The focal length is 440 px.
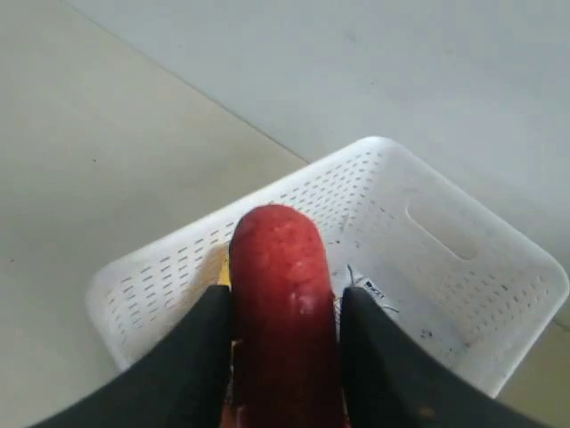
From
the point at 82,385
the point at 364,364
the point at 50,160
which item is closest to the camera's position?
the point at 364,364

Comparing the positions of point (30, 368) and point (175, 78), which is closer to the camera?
point (30, 368)

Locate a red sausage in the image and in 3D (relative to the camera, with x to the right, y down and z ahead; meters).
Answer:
(284, 285), at (0.000, 0.021, 0.100)

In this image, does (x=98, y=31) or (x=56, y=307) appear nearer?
(x=56, y=307)

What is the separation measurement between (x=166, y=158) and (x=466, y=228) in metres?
0.239

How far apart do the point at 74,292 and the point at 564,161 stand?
314 millimetres

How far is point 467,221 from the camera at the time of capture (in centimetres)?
27.8

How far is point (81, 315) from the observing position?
0.884ft

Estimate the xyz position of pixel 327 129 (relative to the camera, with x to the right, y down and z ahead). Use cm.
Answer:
(3.7, -5.5, 36.7)

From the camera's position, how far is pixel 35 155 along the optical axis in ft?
1.142

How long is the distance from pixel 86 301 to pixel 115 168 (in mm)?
191

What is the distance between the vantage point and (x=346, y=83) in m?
0.333

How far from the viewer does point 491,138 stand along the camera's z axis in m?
0.291

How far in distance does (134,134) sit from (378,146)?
0.703 feet

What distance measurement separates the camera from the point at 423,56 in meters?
0.289

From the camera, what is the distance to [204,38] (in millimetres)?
399

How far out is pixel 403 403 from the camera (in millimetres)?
65

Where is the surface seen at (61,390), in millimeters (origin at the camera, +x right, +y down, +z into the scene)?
(-120, 105, 240)
